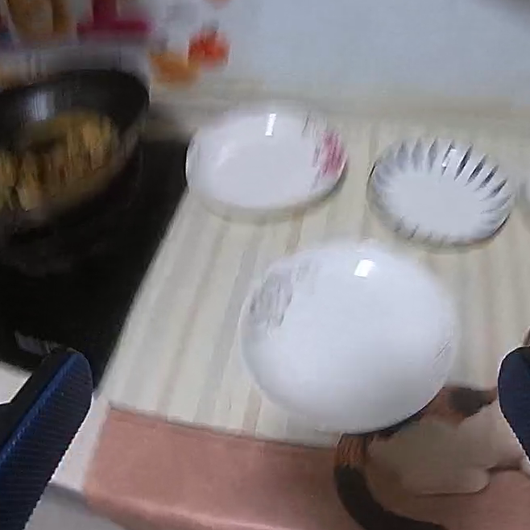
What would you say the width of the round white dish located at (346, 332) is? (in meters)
I'd put it at 0.226 m.

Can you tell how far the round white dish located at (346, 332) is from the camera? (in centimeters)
Around 50.1 cm.

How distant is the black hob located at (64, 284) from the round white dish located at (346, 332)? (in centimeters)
Just about 33.5 cm.

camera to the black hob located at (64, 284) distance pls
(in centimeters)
About 54.6 cm.

